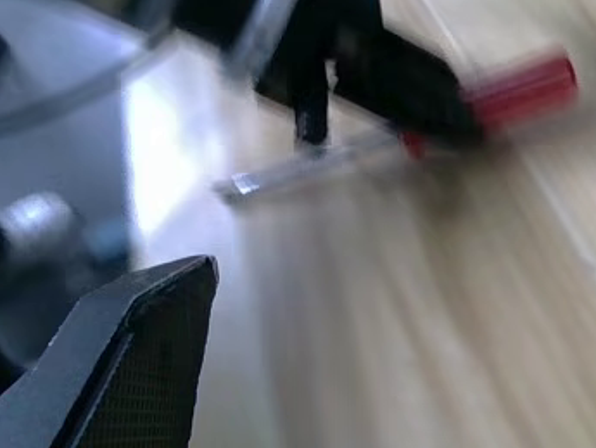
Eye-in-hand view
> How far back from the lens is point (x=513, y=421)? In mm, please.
~226 mm
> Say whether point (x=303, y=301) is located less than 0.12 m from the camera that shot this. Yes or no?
No
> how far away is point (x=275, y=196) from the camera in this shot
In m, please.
~0.320 m
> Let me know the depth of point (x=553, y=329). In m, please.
~0.240 m
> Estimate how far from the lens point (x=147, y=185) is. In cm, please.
~35.3 cm
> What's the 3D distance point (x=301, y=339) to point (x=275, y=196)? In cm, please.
~7.8 cm
